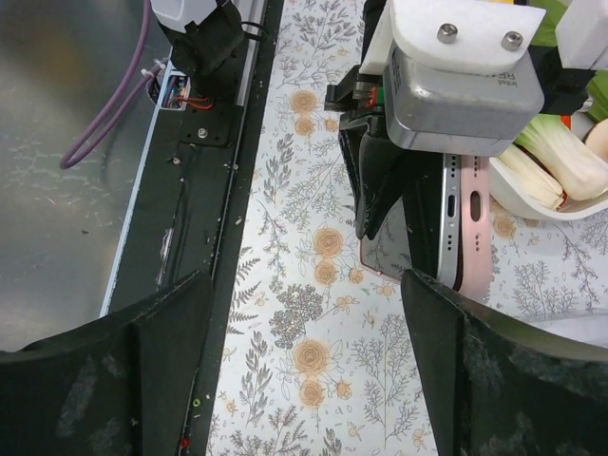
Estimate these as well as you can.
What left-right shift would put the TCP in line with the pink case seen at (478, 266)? Close to 2.6 in right.
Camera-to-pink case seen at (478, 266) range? It's roughly 5.5 in from the lens.
